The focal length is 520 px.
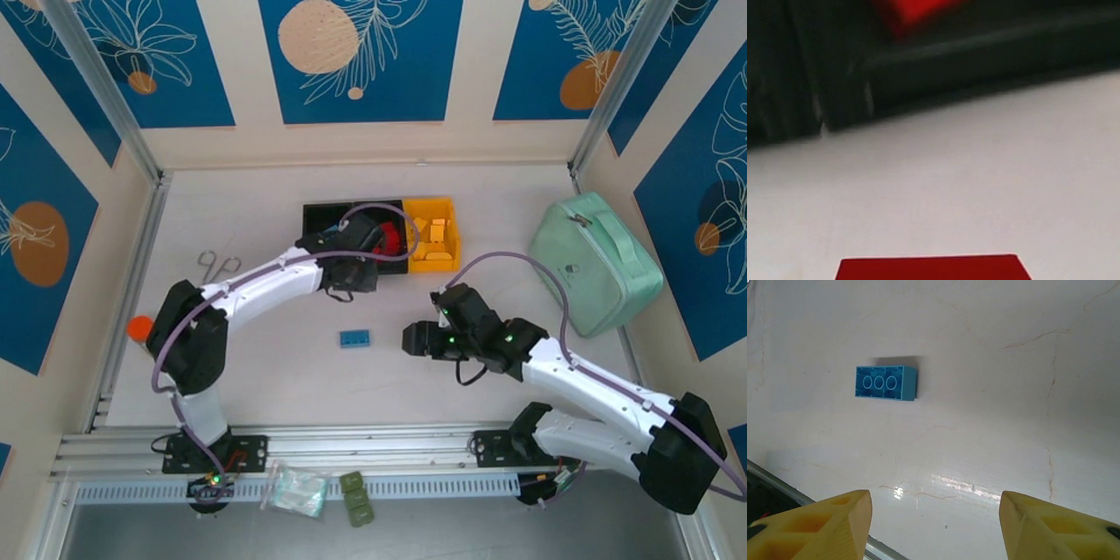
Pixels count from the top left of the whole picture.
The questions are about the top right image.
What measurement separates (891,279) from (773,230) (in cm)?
12.1

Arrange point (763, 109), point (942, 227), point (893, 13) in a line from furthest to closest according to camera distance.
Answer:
point (942, 227), point (893, 13), point (763, 109)

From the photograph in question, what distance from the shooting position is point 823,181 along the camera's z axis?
0.624 ft

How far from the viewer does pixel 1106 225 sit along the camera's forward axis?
0.665 feet

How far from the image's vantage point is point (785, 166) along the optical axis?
18.9 cm

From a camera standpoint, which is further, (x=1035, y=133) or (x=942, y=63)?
(x=1035, y=133)

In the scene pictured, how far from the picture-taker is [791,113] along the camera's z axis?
0.151 meters

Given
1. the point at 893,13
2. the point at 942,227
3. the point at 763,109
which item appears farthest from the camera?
the point at 942,227

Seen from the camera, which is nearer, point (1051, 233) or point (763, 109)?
point (763, 109)

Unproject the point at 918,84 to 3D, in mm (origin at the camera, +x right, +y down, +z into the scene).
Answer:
(-4, -17, 159)

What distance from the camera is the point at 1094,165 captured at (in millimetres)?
204

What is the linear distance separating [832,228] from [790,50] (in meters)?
0.078

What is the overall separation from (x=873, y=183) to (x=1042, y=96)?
74 mm

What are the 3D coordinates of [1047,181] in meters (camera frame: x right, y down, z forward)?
(0.044, 0.016, 0.201)

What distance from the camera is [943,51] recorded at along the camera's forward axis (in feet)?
0.507

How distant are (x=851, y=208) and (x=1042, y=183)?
74 mm

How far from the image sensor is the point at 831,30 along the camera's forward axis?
0.441 feet

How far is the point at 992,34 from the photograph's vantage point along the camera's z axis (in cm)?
15.7

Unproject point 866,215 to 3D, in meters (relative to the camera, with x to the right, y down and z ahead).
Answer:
(-0.025, 0.028, 0.191)

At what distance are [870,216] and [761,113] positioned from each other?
6.1 cm

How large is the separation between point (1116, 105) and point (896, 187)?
0.093 metres

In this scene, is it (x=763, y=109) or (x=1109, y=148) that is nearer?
(x=763, y=109)

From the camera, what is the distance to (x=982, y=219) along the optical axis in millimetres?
197
